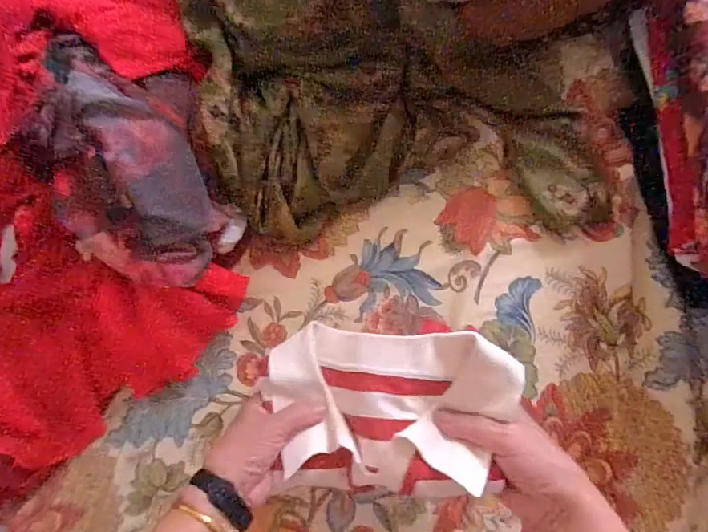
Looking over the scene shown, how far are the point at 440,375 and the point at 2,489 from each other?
49.8cm

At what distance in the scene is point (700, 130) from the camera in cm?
41.9

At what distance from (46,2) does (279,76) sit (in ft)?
0.940

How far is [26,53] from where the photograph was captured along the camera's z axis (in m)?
0.466

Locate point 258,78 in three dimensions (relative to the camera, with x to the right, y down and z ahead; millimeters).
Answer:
(-105, -205, 489)

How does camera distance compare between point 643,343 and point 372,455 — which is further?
point 643,343

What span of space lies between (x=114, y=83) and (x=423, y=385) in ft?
1.427

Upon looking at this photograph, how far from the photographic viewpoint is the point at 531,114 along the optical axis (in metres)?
0.525

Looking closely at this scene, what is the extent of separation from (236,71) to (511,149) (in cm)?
31.8

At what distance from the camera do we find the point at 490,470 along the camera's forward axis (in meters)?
0.382

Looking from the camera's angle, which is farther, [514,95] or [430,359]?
[514,95]

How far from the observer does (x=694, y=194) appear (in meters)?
0.425

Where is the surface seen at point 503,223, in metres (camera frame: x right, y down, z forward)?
(0.167, -0.048, 0.515)

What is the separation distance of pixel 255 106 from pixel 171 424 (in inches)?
14.27

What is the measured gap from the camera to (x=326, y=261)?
0.522m

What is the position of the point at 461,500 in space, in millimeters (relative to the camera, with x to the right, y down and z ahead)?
(112, 245, 487)

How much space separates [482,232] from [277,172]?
239 millimetres

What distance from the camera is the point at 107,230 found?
0.447 m

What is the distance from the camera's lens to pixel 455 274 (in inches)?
20.15

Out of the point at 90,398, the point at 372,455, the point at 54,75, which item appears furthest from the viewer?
the point at 90,398

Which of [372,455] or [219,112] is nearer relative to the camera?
[372,455]

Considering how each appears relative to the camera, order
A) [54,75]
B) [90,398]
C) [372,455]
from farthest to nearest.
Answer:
[90,398] → [54,75] → [372,455]

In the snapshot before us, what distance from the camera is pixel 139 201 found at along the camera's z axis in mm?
451
